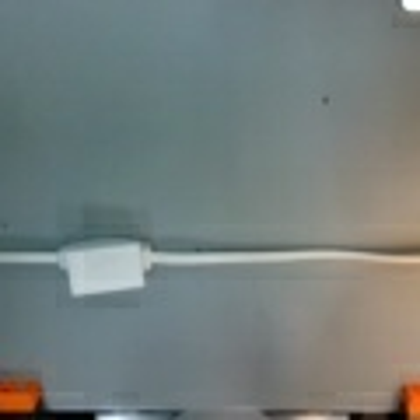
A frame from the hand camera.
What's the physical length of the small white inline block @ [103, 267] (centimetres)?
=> Around 5 centimeters.
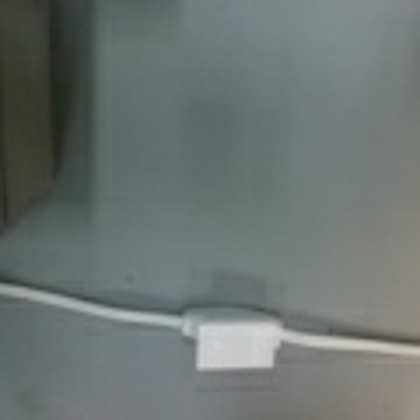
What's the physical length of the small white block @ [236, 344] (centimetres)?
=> Around 5 centimeters.
